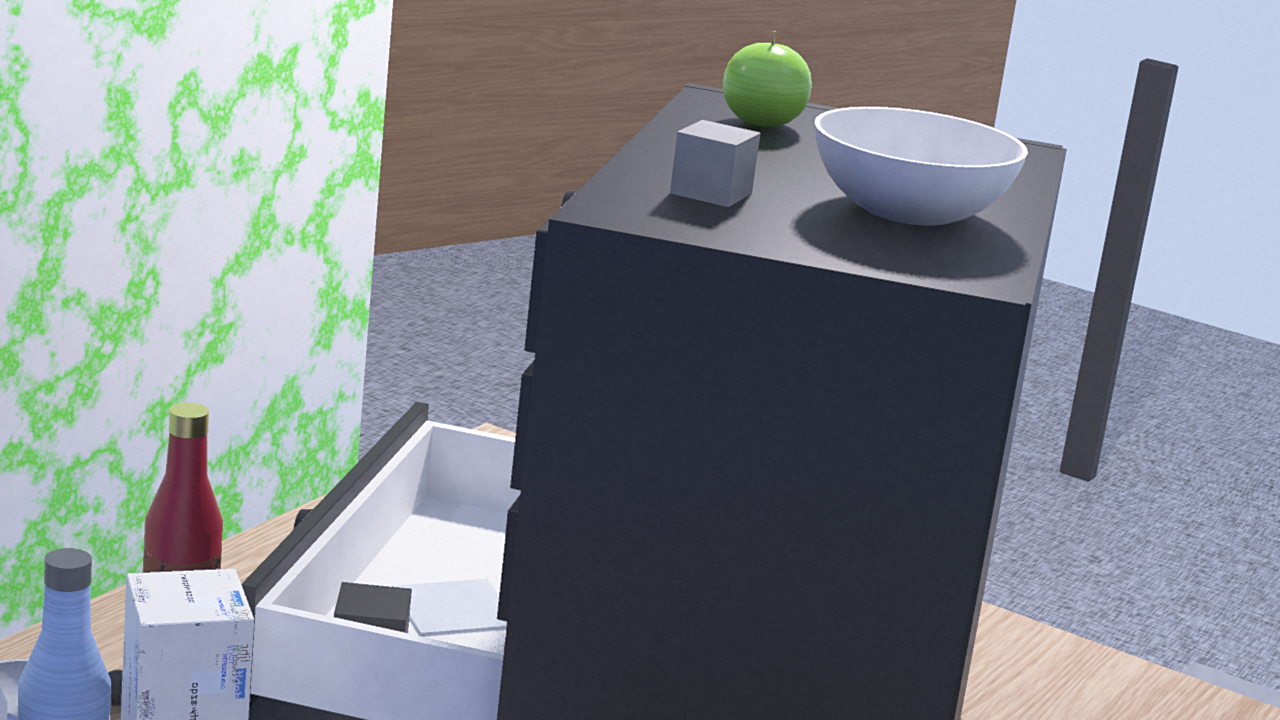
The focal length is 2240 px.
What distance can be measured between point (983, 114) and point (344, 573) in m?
5.444

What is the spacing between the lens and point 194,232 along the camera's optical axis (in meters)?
2.145

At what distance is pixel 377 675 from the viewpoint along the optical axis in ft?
5.050

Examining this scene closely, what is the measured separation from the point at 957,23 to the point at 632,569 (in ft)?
17.914

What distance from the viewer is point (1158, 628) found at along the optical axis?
13.579 ft

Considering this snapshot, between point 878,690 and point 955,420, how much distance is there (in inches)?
7.57

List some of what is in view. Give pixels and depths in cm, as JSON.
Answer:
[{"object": "bowl", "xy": [911, 180], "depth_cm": 141.7}, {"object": "cube", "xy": [714, 163], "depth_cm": 144.9}]

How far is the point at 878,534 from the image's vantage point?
1400 mm

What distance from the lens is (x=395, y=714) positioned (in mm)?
1546

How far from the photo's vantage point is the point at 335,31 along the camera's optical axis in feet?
7.352

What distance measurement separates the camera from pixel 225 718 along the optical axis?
1.458m

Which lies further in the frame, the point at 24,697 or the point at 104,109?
the point at 104,109

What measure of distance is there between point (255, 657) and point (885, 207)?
0.535m

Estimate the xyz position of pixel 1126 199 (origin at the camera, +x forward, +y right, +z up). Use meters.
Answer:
(4.566, 0.991, 0.327)

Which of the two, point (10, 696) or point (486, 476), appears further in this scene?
point (486, 476)

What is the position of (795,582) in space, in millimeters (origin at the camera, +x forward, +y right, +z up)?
(1423, 99, -141)

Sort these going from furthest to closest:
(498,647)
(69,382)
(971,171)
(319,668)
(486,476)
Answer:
(69,382) > (486,476) > (498,647) > (319,668) > (971,171)

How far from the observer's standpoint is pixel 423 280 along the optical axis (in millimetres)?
5497
